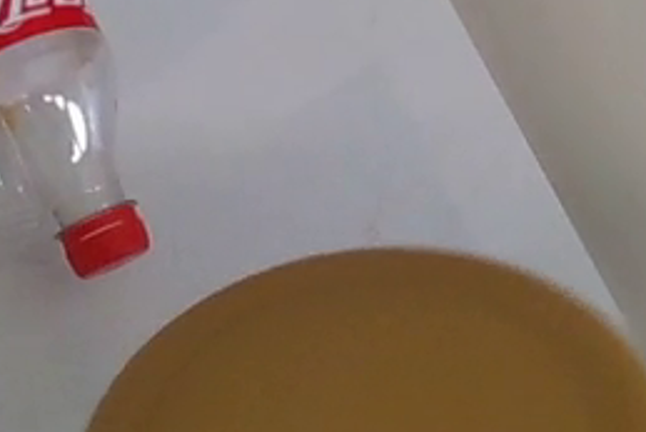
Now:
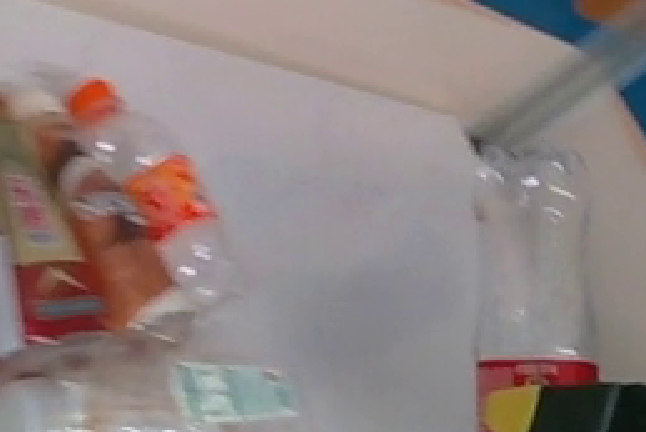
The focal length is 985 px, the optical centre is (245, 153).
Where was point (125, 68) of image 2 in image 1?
out of view
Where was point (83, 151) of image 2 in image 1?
out of view
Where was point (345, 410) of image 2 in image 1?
[126, 138]
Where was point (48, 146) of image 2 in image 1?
out of view
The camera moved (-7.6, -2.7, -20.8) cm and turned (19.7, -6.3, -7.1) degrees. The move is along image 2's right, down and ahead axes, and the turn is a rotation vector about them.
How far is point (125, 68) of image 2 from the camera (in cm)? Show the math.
Match in image 1: out of view, so can't triangulate
Depth ≈ 67.1 cm
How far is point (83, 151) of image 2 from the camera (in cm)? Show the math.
Match in image 1: out of view, so can't triangulate
Depth ≈ 54.1 cm
